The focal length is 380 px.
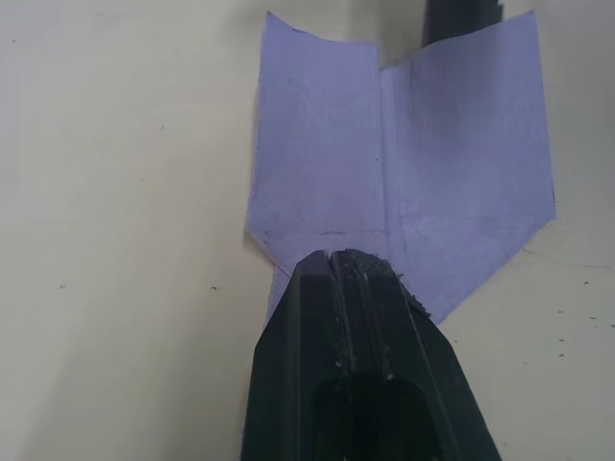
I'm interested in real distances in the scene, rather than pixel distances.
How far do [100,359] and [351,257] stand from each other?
6.8 cm

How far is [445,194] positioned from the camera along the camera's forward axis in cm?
10.5

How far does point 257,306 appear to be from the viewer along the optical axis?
95 millimetres

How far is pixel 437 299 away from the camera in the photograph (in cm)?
9.3

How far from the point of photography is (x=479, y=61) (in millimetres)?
112

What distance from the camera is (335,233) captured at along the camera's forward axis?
0.10m

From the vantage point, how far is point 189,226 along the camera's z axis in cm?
10.9

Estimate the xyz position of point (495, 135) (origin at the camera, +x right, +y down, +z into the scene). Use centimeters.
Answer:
(5.4, -2.7, 10.9)

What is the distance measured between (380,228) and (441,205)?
0.060 ft

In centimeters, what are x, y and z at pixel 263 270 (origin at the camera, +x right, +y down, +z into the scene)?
(-1.2, 1.1, 9.9)

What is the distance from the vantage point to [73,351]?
0.10 meters

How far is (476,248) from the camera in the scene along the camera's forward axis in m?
0.10

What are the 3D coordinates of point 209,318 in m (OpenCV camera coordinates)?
(-0.025, 0.023, 0.097)

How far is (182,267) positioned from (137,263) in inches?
0.52

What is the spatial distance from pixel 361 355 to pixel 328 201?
0.06 metres

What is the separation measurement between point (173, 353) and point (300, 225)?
0.150 ft

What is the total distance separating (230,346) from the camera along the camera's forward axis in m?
0.09

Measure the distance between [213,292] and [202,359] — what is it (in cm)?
1.7
